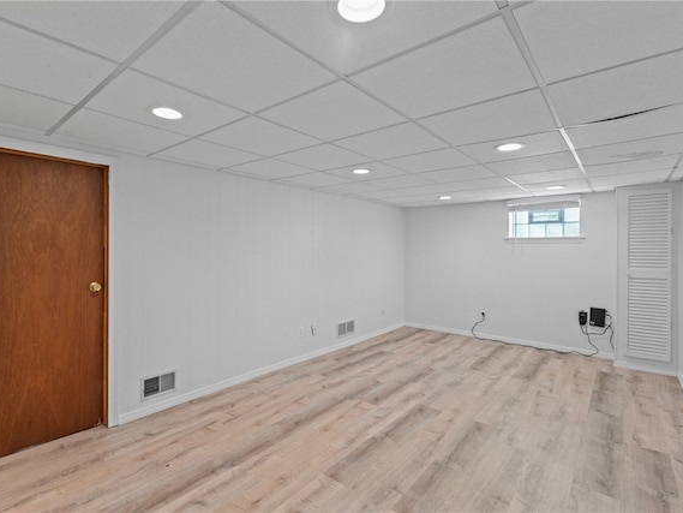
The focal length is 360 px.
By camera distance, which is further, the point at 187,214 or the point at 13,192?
the point at 187,214

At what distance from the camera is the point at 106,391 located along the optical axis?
292 centimetres

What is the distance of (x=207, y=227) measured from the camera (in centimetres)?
357

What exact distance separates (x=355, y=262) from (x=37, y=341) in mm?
3990

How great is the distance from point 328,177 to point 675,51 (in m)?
2.86

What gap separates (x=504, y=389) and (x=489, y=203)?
3.15 m

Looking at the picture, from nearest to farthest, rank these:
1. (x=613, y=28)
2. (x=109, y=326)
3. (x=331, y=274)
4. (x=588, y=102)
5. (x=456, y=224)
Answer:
1. (x=613, y=28)
2. (x=588, y=102)
3. (x=109, y=326)
4. (x=331, y=274)
5. (x=456, y=224)

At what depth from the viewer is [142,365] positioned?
3.10 metres

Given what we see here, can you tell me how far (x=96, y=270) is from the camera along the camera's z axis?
290cm

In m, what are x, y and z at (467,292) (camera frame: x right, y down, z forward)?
(2.13, 0.61, 6.22)

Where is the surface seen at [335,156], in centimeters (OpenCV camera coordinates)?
(-6, -85, 307)

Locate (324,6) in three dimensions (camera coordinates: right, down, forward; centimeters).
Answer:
(-6, -83, 119)

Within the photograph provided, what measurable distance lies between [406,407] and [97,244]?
3.05 metres

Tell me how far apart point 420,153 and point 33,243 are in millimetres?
3028

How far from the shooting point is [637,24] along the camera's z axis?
130cm

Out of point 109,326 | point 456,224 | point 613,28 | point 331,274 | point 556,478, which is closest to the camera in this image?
point 613,28

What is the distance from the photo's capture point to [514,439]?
9.40 ft

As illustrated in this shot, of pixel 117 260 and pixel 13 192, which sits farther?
pixel 117 260

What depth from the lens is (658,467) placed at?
2532 mm

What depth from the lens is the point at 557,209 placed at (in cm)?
539

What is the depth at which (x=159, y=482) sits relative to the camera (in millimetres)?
2227

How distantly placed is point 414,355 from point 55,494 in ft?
13.3

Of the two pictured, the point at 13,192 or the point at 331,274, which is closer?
the point at 13,192
